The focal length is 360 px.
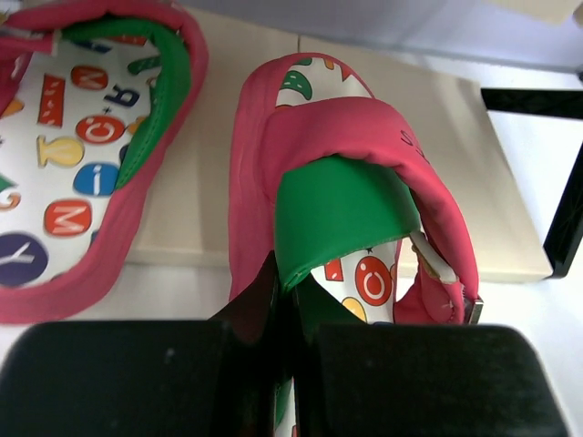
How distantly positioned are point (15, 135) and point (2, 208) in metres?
0.044

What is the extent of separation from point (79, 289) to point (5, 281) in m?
0.028

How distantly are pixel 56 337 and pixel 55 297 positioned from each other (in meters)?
0.155

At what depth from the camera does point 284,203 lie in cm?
12.6

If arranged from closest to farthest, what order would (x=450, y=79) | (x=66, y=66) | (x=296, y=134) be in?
(x=296, y=134) < (x=66, y=66) < (x=450, y=79)

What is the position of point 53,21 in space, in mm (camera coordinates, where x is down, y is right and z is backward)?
(-97, -117, -173)

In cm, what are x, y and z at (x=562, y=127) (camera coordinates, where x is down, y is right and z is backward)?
(-13.3, 38.7, -50.7)

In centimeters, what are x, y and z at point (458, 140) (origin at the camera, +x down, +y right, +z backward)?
(-8.3, 17.2, -36.9)

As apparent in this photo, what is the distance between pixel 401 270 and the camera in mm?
277

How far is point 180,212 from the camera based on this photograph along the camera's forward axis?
237 mm

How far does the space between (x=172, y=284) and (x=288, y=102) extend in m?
0.142

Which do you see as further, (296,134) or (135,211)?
(135,211)

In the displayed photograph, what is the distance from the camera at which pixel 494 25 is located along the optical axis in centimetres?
48.4

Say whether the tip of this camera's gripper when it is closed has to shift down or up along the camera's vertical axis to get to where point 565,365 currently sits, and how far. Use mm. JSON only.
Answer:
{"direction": "down", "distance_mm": 110}

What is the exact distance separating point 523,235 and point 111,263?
34.4 cm

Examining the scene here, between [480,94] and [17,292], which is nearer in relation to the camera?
[17,292]

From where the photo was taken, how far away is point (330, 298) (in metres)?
0.098

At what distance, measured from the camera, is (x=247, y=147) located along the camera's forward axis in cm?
16.9

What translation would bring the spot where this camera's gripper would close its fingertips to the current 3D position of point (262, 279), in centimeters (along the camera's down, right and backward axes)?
(0.1, -0.6, 3.6)

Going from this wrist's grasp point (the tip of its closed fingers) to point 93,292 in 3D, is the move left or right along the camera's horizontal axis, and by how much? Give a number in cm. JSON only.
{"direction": "left", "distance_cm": 9.6}

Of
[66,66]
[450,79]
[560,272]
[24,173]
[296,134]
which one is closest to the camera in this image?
[296,134]

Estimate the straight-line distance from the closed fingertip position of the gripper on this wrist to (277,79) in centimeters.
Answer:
9.3

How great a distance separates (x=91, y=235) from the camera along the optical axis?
6.80 inches

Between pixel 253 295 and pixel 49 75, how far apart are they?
0.204 meters

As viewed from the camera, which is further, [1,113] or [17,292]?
[1,113]

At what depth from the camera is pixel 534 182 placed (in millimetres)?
422

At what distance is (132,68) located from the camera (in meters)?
0.235
